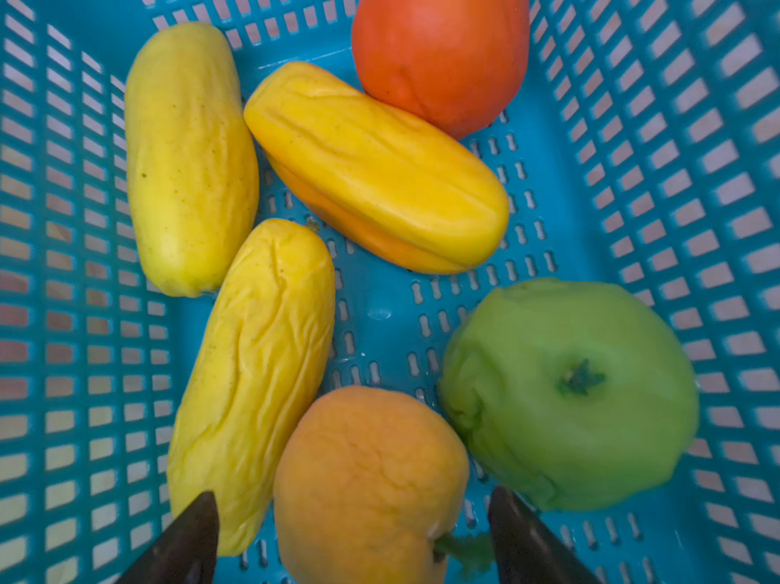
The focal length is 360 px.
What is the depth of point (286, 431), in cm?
12.9
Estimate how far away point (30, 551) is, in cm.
10.4
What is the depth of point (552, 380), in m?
0.09
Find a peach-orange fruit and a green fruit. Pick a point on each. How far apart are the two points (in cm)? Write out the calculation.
Peach-orange fruit: at (368, 500), depth ≈ 9.0 cm
Green fruit: at (568, 388), depth ≈ 9.0 cm
Gap in the image plane ≈ 5.7 cm
Depth gap = 9.0 - 9.0 = 0.0 cm
Straight-line distance = sqrt(gap in the image plane^2 + depth gap^2) = sqrt(5.7^2 + 0.0^2) = 5.7 cm
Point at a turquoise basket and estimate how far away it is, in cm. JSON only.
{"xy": [750, 231], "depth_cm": 10.7}
